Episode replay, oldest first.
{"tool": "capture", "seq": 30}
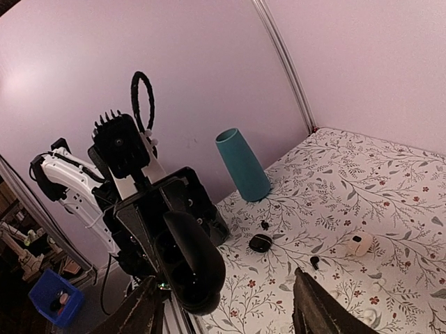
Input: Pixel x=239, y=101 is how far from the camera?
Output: 79.6 centimeters
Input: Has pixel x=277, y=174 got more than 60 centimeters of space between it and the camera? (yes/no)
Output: Yes
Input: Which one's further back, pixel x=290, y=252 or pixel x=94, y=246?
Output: Pixel x=94, y=246
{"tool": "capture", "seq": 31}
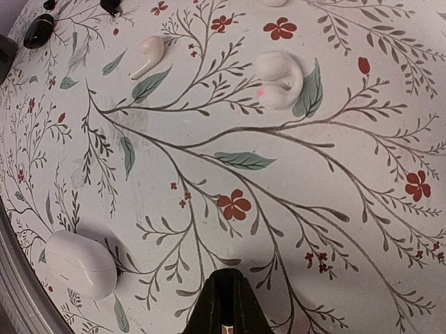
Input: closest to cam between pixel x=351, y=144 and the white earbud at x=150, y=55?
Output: Pixel x=351, y=144
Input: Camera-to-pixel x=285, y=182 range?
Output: 10.3 centimeters
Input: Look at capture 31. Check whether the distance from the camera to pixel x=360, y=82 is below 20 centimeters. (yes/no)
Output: Yes
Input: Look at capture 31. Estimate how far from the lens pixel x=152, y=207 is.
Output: 12.5 centimeters
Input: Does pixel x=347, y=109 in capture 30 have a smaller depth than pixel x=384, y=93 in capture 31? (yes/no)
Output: No
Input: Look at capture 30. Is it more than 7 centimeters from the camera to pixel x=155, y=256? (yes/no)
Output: Yes
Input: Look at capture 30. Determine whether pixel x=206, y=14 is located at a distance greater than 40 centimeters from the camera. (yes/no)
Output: Yes
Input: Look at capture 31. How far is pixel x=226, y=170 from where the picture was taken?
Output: 11.3 centimeters
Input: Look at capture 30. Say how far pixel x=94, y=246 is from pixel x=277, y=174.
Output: 68.5 centimeters
